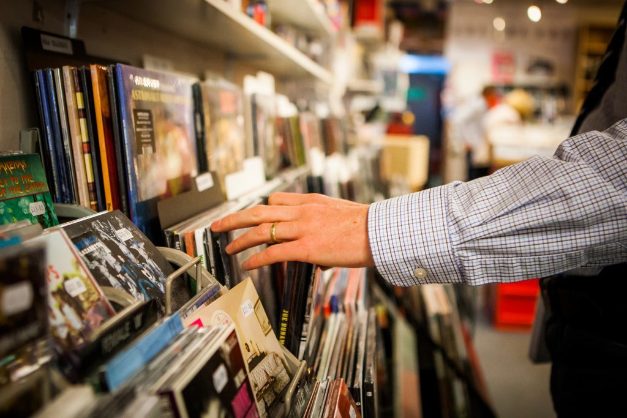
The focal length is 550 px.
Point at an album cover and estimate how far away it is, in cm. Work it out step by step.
Pixel: (155, 140)
Opposite edges: (154, 71), (157, 242)
Span in pixels = √((157 - 154)² + (242 - 71)²) = 171 px
Physical span ≈ 21.2 cm
Distance from the camera = focal length × physical span / span in pixels = 550 × 21.2 / 171 = 68.2 cm
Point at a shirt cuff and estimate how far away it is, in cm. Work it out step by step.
Pixel: (413, 239)
Opposite edges: (398, 198), (429, 282)
Span in pixels = √((429 - 398)² + (282 - 198)²) = 90 px
Physical span ≈ 10.2 cm
Distance from the camera = focal length × physical span / span in pixels = 550 × 10.2 / 90 = 62.3 cm
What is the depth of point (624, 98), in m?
0.735
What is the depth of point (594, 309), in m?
0.726
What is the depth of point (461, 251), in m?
0.605
